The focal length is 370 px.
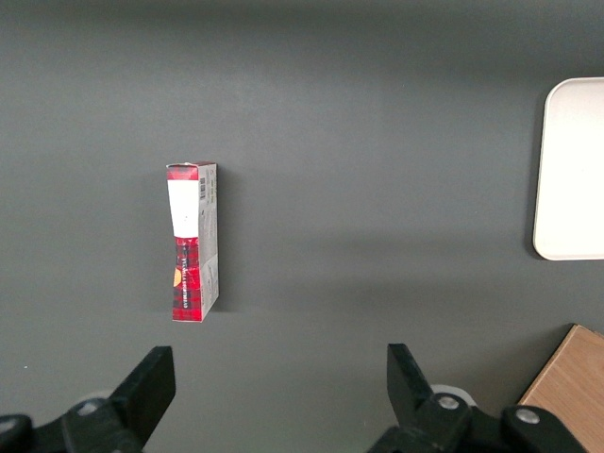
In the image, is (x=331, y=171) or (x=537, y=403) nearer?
(x=331, y=171)

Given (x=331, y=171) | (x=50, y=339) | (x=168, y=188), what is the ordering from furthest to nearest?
(x=50, y=339), (x=331, y=171), (x=168, y=188)

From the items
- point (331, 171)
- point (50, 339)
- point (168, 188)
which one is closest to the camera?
point (168, 188)

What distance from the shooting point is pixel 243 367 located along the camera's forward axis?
589 millimetres

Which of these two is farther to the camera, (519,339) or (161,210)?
(519,339)

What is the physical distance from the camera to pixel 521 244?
560 mm

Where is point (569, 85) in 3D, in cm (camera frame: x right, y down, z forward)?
(37.5, -20.7, 51.5)

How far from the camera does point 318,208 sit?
1.782ft

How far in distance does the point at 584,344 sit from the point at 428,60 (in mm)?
486

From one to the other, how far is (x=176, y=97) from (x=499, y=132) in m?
0.46

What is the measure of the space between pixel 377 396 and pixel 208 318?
31.1 cm

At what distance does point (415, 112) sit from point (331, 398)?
18.38 inches

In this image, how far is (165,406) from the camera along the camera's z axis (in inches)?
5.25

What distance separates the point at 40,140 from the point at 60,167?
4.6cm

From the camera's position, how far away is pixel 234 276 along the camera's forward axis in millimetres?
562

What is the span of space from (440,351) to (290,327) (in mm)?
247

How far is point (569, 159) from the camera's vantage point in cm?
53.6

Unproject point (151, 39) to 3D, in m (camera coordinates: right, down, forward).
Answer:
(-0.209, -0.262, 0.496)

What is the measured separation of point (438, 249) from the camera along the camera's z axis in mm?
557

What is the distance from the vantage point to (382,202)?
21.35 inches

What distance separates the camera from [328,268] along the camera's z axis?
56.0cm

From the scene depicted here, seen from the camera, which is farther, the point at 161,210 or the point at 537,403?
the point at 537,403

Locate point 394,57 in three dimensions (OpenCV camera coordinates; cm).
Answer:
(12.5, -24.1, 50.4)
